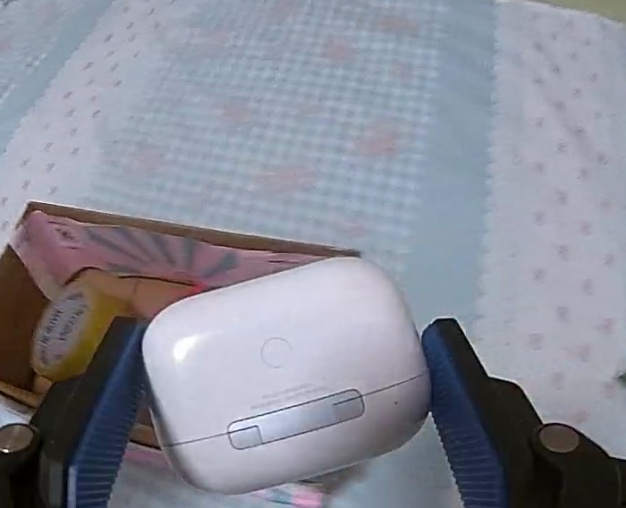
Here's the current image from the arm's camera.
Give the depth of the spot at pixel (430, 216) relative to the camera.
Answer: 48.6 centimeters
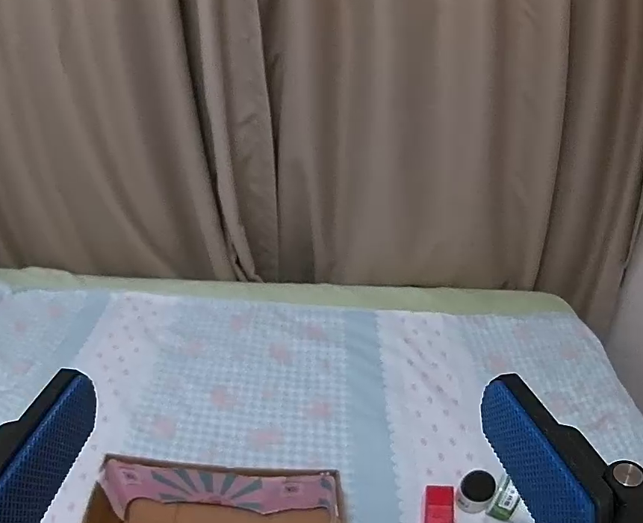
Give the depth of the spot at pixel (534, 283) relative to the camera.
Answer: 105.9 centimeters
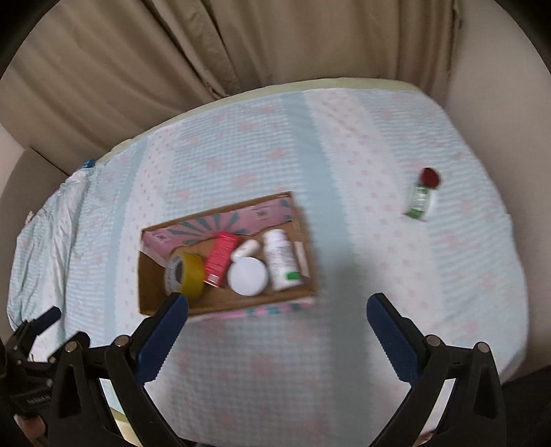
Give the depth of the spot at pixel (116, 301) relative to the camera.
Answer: 41.1 centimeters
